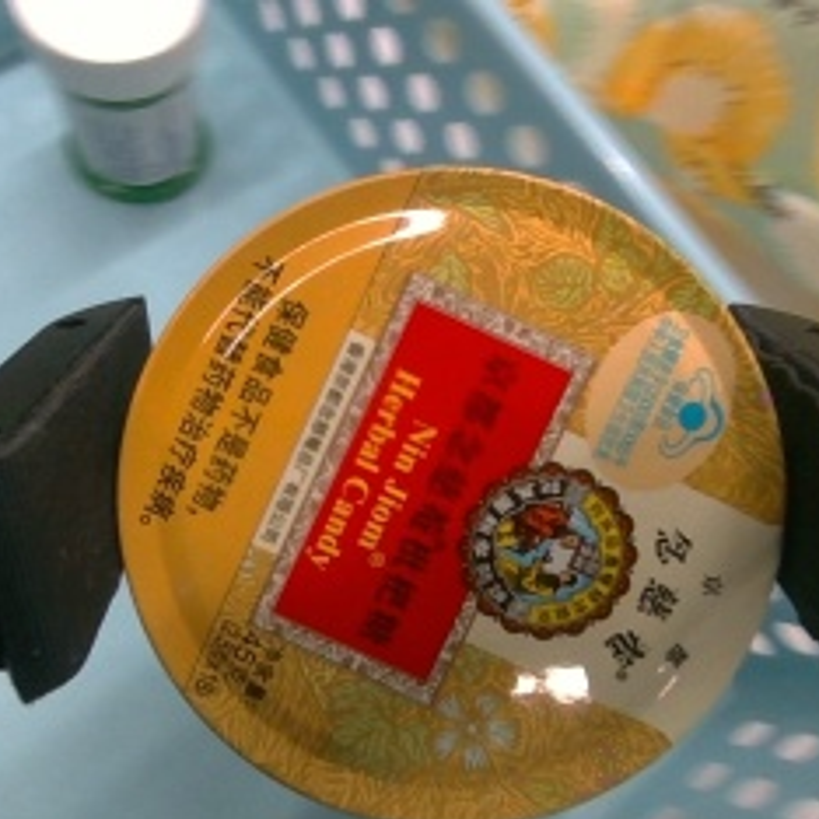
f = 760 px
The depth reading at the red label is 7.3 cm.
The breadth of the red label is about 1.3 cm.
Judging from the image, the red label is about 3.3 cm long.
